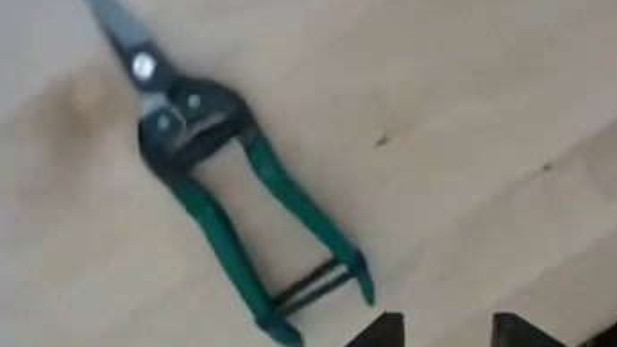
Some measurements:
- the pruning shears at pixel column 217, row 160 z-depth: 25.9 centimetres.
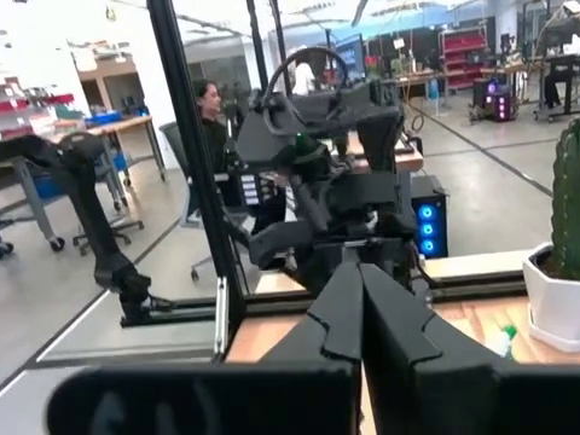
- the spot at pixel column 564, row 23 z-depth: 522.5 centimetres.
